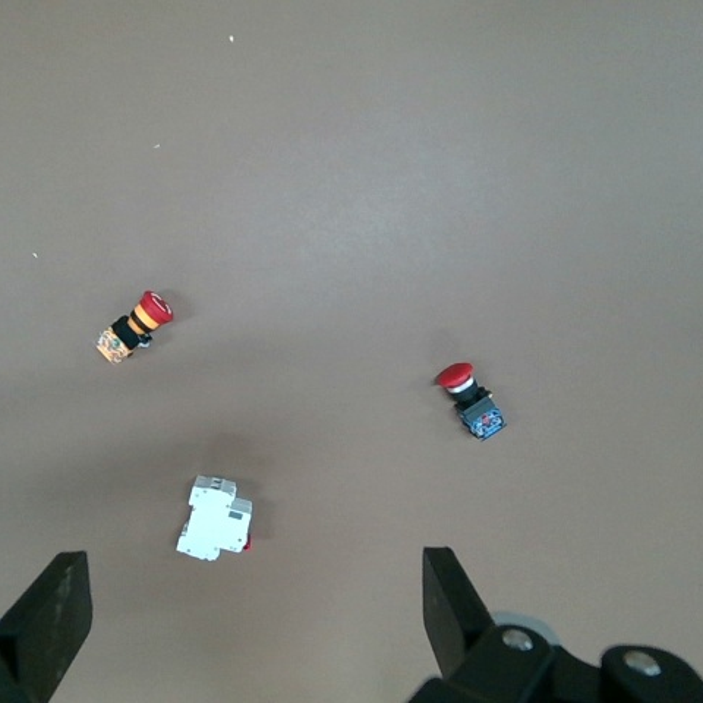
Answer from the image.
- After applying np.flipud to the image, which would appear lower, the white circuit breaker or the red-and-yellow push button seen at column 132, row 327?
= the red-and-yellow push button
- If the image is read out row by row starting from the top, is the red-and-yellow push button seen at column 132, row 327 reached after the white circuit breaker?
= no
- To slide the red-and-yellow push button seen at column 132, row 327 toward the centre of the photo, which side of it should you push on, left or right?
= left
